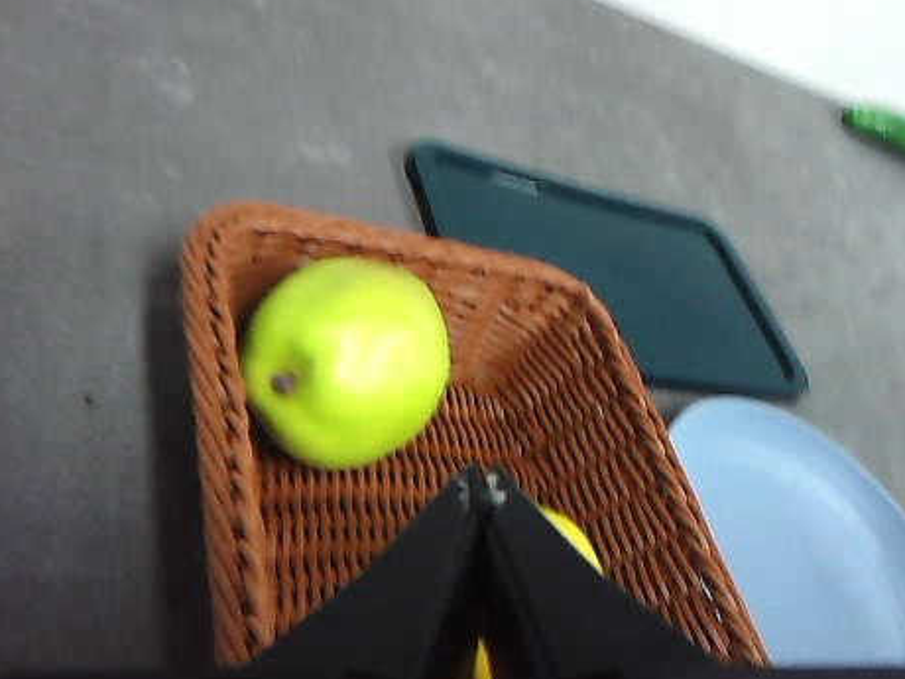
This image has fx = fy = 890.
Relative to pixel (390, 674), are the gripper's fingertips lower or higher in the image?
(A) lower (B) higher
(B)
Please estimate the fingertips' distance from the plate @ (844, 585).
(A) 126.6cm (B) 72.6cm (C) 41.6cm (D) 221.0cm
(C)
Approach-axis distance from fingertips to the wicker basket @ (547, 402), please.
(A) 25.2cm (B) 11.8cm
(A)
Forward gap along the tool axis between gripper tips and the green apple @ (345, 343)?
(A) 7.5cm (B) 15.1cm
(B)
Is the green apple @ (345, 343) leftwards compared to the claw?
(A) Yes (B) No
(A)
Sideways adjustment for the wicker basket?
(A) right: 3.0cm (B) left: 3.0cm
(A)
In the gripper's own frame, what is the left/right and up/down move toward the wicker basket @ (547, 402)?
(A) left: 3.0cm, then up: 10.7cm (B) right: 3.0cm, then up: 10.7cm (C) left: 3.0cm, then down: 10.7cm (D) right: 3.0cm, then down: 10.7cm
(D)
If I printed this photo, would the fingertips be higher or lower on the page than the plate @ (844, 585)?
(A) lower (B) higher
(B)
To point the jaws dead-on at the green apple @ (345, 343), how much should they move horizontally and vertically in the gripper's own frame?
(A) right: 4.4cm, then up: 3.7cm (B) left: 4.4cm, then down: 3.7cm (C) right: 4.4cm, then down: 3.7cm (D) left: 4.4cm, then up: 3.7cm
(B)
